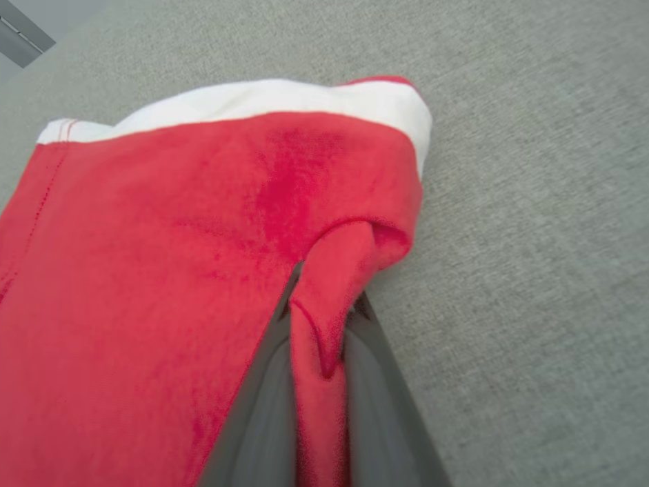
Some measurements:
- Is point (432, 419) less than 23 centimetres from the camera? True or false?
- true
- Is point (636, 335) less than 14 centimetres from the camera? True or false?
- true
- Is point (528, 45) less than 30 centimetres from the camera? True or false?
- true
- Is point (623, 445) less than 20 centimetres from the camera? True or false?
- true
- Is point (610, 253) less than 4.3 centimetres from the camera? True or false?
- false
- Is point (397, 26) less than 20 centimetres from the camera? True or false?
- true
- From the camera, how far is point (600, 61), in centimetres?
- approx. 12.3 centimetres
